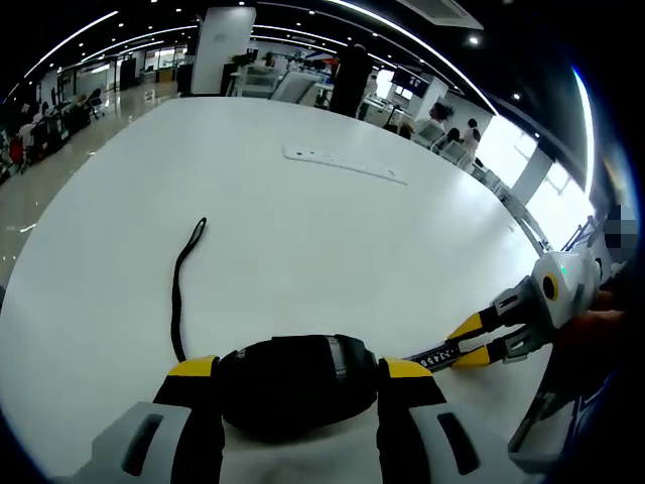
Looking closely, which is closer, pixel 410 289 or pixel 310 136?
pixel 410 289

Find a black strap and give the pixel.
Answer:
(176,303)

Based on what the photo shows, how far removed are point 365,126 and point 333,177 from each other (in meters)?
0.617

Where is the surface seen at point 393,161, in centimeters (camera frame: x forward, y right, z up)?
(53.9, 24.9, 27.3)

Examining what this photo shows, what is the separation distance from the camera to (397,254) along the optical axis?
275 millimetres

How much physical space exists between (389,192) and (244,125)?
0.377 meters

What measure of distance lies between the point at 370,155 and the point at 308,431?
0.577 metres

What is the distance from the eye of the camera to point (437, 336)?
8.12 inches

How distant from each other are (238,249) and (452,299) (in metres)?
0.289

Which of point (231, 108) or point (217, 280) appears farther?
point (231, 108)

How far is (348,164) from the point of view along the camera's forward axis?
414mm

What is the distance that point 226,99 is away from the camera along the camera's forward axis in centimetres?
61.6

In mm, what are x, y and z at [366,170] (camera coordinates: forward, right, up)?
(423, 127, 184)

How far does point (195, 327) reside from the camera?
0.151m

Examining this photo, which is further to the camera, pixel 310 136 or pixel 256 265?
pixel 310 136

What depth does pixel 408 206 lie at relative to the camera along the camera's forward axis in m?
0.380

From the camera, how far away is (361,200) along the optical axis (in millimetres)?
335

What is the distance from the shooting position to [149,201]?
21.8 centimetres

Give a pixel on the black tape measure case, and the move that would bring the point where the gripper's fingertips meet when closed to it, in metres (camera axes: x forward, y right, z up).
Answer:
(292, 404), offset (-0.039, -0.010, -0.006)
